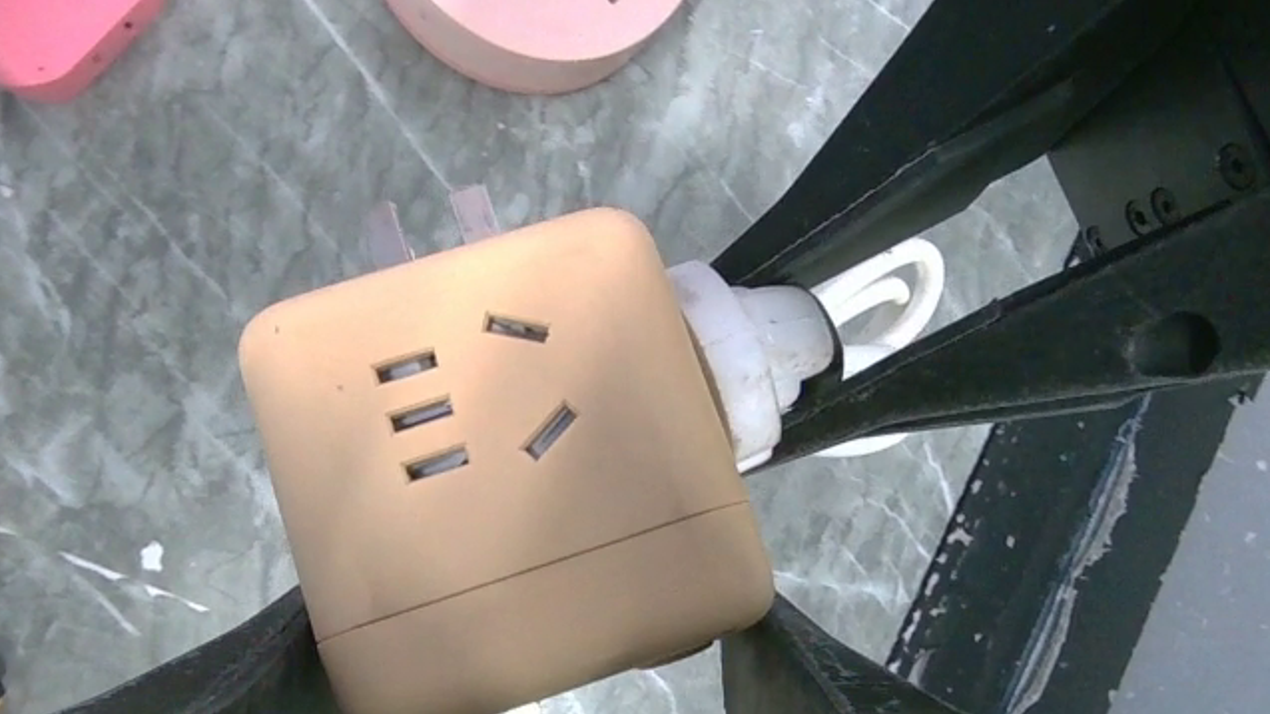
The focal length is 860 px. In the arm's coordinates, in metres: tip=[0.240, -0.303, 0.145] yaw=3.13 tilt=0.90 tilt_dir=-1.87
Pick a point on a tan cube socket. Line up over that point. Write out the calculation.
Tan cube socket: at (529, 549)
Where the gripper would land: (552, 580)
Offset right in the picture ~ -0.017 m
Offset up in the picture ~ 0.011 m
Picture right, in the arm's axes = (cos(yaw), sin(yaw)) = (cos(3.13), sin(3.13)) = (-1.000, 0.012)
Picture up, in the arm's axes = (-sin(yaw), cos(yaw)) = (-0.012, -1.000)
Move = offset right * picture right + offset up * picture up = -0.017 * (-1.000, 0.012) + 0.011 * (-0.012, -1.000) = (0.017, -0.011) m
New position = tip + move = (0.240, -0.303) + (0.017, -0.011) = (0.257, -0.314) m
Distance to move = sqrt(0.017**2 + (-0.011)**2) = 0.02025 m
Already lined up (within 0.02 m)? 0.02025 >= 0.02, so no
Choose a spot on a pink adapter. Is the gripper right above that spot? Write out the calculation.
Pink adapter: at (40, 40)
Where the gripper would land: (552, 580)
Offset right in the picture ~ -0.102 m
Offset up in the picture ~ 0.124 m
Picture right, in the arm's axes = (cos(yaw), sin(yaw)) = (cos(3.13), sin(3.13)) = (-1.000, 0.012)
Picture up, in the arm's axes = (-sin(yaw), cos(yaw)) = (-0.012, -1.000)
Move = offset right * picture right + offset up * picture up = -0.102 * (-1.000, 0.012) + 0.124 * (-0.012, -1.000) = (0.101, -0.125) m
New position = tip + move = (0.240, -0.303) + (0.101, -0.125) = (0.341, -0.428) m
Distance to move = sqrt(0.101**2 + (-0.125)**2) = 0.161 m
Lined up (within 0.02 m)? 0.161 >= 0.02, so no
